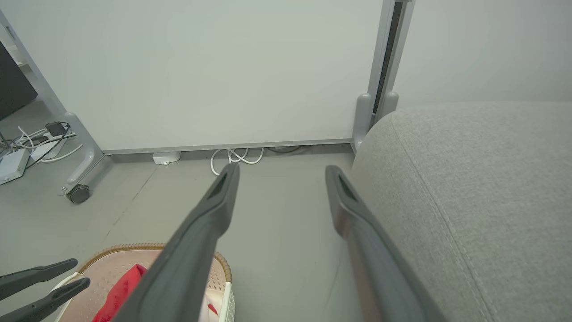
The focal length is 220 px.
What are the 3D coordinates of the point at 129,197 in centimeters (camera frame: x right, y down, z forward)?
(-51.5, 12.4, 71.9)

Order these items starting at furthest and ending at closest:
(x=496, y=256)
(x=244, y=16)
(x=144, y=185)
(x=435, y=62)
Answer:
(x=144, y=185) > (x=435, y=62) > (x=244, y=16) > (x=496, y=256)

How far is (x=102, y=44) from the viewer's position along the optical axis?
561 millimetres

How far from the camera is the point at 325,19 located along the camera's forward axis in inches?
20.59

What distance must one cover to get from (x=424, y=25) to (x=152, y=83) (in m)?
0.751

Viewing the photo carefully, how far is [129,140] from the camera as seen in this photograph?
2.514ft

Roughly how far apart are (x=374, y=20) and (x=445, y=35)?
193mm

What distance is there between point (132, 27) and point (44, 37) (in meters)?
0.263

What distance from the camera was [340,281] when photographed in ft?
1.601

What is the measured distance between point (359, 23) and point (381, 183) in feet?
1.409

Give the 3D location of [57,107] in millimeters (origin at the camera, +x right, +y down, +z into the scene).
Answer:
(-737, -172, 678)

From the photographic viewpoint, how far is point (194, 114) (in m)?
0.698

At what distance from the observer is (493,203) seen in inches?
7.84

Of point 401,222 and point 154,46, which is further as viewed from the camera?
point 154,46

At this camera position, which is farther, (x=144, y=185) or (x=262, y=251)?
(x=144, y=185)

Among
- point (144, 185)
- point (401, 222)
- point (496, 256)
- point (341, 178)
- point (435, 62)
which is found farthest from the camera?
point (144, 185)

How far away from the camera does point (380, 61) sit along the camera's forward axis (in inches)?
23.13

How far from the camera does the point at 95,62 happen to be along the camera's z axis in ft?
1.939

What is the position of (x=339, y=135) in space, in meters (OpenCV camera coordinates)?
(0.192, -0.084, 0.745)

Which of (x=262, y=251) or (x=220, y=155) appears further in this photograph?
(x=220, y=155)

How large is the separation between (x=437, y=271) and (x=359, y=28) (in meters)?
0.551

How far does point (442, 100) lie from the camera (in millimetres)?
654

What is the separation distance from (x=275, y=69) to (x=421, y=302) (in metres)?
0.624
